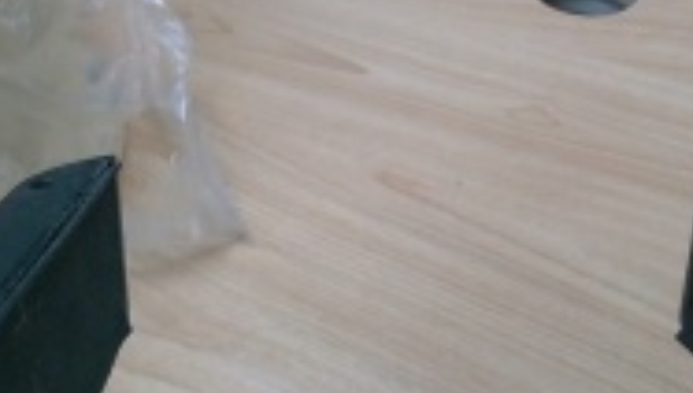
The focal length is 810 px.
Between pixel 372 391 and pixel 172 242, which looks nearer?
pixel 372 391

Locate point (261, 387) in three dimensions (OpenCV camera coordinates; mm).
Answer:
(-25, 57, 243)

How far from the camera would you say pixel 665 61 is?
33.4 centimetres

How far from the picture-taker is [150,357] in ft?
0.826

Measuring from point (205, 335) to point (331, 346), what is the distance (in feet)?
0.132

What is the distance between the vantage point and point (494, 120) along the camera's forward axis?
0.316 m

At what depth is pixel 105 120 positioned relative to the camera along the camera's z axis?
0.900 feet

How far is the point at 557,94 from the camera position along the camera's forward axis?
32.6 centimetres

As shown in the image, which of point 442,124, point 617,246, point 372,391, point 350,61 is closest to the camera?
point 372,391

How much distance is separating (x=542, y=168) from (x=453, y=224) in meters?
0.043

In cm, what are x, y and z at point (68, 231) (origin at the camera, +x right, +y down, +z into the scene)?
(-2.8, 0.3, 8.1)

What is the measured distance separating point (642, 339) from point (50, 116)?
0.193m

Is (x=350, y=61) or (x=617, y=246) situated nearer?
(x=617, y=246)

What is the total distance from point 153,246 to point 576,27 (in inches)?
8.12

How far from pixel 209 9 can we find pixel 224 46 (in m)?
0.033

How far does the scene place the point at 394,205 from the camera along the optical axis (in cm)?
28.9

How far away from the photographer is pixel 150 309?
26.4cm

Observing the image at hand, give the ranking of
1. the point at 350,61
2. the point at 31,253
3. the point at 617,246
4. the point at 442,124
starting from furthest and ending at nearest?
the point at 350,61 > the point at 442,124 > the point at 617,246 > the point at 31,253

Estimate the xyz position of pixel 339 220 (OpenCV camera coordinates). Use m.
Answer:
(-0.003, 0.008, 0.286)

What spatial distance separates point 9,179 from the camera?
24.1 centimetres

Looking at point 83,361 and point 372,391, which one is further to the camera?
point 372,391

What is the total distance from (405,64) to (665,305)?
0.149 meters

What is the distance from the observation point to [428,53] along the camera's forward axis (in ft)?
1.146
